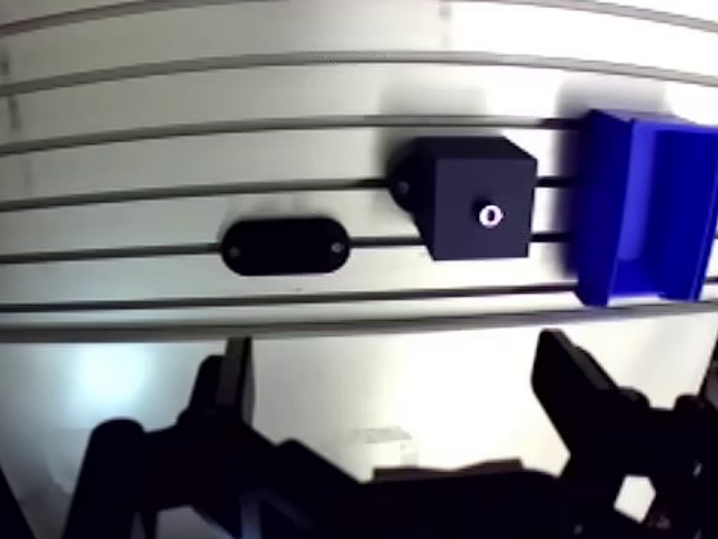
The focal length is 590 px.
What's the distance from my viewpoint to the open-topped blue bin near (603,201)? about 43.9cm
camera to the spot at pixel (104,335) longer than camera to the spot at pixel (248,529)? yes
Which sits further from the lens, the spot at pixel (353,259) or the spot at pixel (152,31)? the spot at pixel (353,259)
